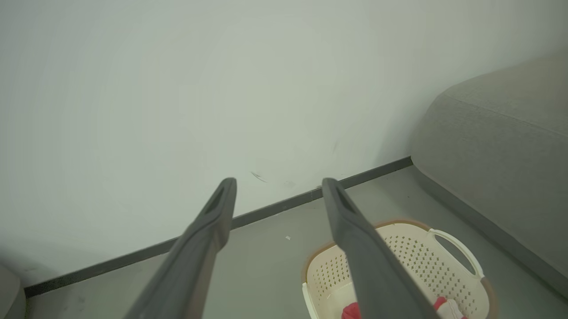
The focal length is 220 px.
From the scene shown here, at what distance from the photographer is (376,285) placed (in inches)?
2.39

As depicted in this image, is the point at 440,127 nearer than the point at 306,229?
Yes

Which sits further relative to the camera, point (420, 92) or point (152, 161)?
point (420, 92)

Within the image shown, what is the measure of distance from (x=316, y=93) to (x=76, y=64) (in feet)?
1.706

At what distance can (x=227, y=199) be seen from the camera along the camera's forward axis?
8.8 centimetres

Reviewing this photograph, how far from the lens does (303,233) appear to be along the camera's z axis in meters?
0.660

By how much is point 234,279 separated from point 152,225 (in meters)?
0.299

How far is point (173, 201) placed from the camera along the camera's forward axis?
0.624 meters

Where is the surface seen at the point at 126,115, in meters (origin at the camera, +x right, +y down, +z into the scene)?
(-0.352, -0.084, 0.476)

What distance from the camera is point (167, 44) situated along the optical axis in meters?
0.430

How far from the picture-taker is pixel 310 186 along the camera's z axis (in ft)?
2.436

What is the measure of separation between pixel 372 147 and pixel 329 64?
328 millimetres

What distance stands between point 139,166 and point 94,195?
150 millimetres

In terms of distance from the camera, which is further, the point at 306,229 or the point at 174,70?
the point at 306,229

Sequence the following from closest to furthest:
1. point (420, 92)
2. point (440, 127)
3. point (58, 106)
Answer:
point (58, 106) → point (440, 127) → point (420, 92)

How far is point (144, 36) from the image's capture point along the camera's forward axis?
412 mm

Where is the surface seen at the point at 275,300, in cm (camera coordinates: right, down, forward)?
(-2.0, 35.5, 51.7)

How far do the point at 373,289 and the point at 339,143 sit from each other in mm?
640

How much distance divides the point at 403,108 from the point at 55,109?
88.6cm

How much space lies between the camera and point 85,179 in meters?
0.522

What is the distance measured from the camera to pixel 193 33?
0.432 metres

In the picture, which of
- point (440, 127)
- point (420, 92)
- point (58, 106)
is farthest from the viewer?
point (420, 92)

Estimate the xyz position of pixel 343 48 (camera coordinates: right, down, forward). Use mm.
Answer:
(145, -257, 527)
